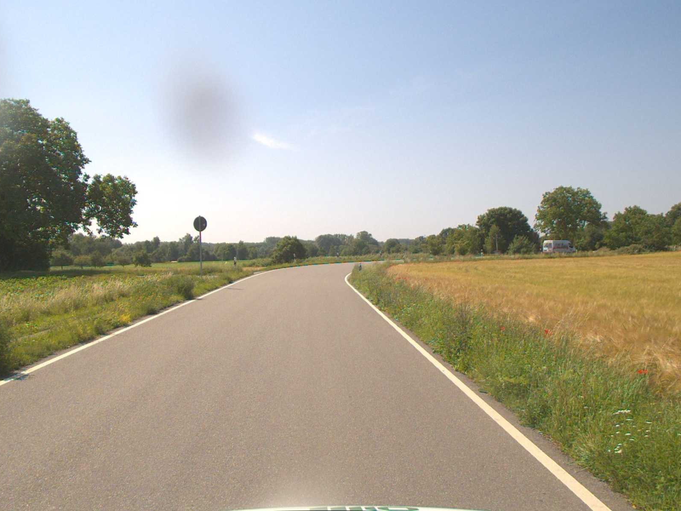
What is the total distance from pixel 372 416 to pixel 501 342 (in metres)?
3.44

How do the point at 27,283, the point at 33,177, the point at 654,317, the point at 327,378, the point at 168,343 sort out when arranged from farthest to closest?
1. the point at 33,177
2. the point at 27,283
3. the point at 654,317
4. the point at 168,343
5. the point at 327,378

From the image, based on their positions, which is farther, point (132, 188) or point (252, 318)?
point (132, 188)

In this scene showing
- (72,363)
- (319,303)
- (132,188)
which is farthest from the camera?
(132,188)

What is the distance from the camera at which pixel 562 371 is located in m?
7.19

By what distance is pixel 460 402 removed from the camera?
7.23m

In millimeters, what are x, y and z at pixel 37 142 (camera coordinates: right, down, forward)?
(-26302, -9375, 59179)

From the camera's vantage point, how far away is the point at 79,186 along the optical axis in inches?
2317

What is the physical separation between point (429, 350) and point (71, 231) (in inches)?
2133

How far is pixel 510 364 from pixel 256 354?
4.34m

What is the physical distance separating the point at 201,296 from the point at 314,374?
1464cm

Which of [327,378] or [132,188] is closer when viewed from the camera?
[327,378]

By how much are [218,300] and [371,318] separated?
6.54 metres

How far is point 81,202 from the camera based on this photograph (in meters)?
60.1

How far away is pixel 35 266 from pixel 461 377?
58363mm

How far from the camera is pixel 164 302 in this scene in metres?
18.2

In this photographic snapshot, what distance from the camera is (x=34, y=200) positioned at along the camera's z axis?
6606cm

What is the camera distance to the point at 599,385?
6474mm

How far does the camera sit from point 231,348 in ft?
35.8

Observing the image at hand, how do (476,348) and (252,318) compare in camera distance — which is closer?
(476,348)

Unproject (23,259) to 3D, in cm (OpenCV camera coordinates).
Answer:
(-2788, 34, 5999)

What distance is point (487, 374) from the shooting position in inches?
331

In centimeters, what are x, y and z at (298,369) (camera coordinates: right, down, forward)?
(-56, 143, 906)
